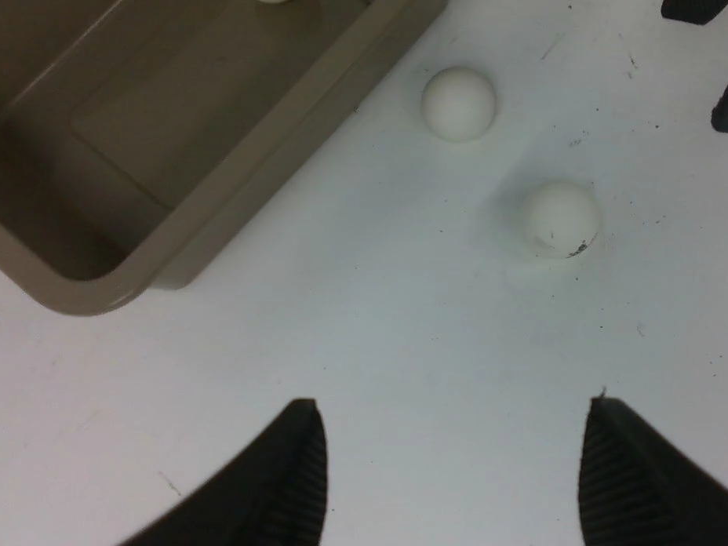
gripper aperture needed for the ball at pixel [457, 97]? [millimeters] Digits only. Answer: 41
